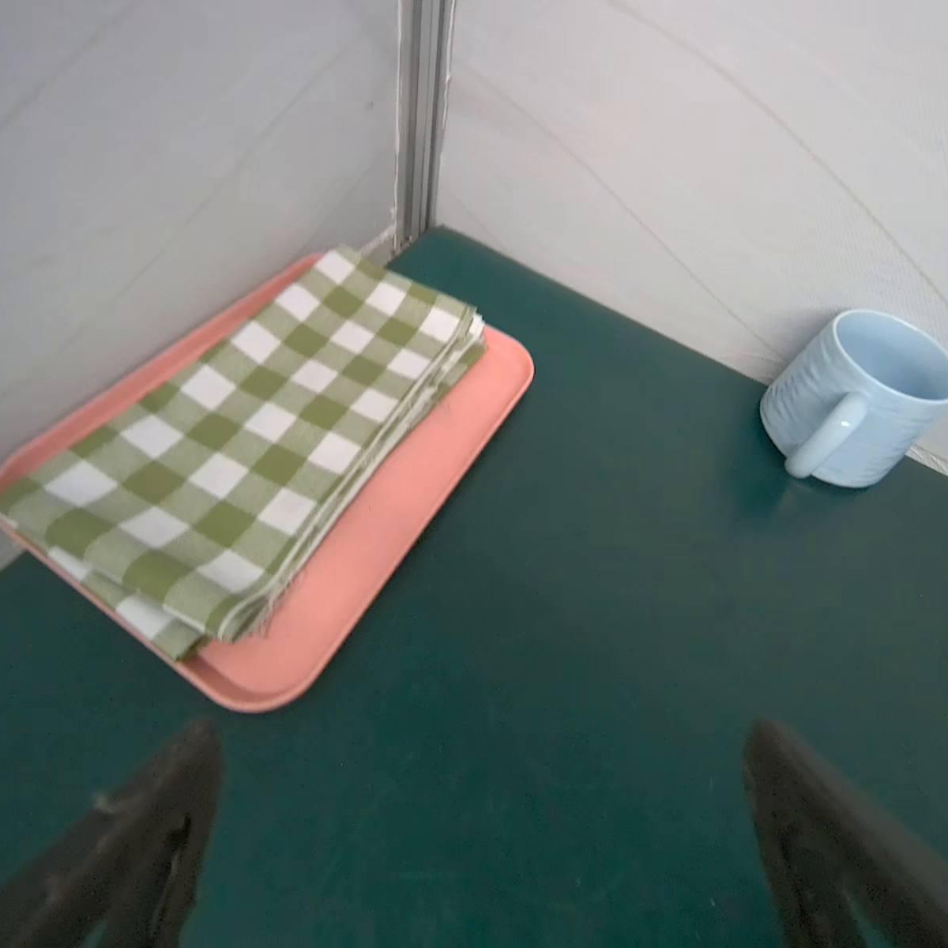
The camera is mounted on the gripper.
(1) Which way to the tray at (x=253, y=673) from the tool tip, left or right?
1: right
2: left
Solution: 2
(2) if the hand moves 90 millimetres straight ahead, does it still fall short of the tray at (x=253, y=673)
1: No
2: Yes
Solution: 2
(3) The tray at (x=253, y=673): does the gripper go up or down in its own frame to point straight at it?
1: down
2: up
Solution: 1
